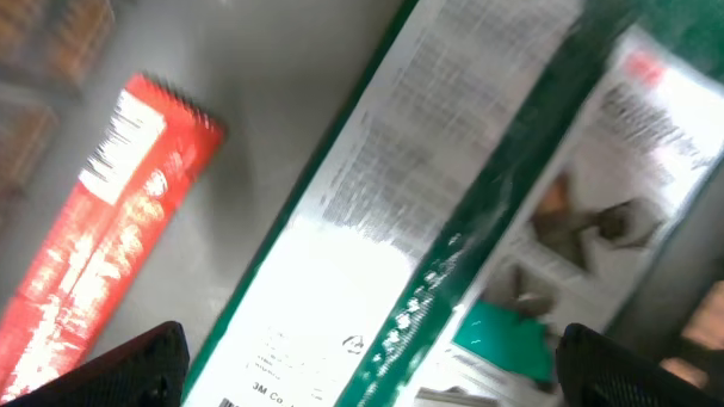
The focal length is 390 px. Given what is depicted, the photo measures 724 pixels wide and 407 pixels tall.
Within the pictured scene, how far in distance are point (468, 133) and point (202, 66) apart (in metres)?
0.10

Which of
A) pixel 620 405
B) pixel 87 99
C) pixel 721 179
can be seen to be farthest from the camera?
pixel 721 179

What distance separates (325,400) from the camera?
5.79 inches

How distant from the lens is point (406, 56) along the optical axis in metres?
0.14

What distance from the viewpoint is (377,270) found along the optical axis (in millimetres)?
143

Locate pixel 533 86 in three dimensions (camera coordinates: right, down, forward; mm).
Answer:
(62, -42, 139)

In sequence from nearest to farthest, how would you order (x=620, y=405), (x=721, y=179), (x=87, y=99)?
(x=620, y=405), (x=87, y=99), (x=721, y=179)

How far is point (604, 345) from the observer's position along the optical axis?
0.257 feet

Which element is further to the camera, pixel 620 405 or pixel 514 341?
pixel 514 341

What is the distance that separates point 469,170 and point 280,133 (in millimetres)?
70

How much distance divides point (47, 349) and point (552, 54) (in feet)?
0.69

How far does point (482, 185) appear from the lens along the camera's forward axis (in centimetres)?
14.1

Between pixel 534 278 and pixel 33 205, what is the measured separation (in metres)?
0.18

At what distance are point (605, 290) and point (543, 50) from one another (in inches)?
3.74

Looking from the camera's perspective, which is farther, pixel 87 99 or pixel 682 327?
pixel 682 327

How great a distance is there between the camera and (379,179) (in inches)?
5.49

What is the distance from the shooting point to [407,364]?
0.15 metres

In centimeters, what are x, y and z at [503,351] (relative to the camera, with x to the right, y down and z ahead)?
(5.5, 5.7, 14.8)

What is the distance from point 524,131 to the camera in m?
0.14

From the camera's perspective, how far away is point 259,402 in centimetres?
14.6

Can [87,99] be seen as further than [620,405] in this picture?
Yes

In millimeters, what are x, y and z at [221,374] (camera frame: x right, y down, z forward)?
(-53, 64, 145)

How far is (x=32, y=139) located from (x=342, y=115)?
3.75 inches
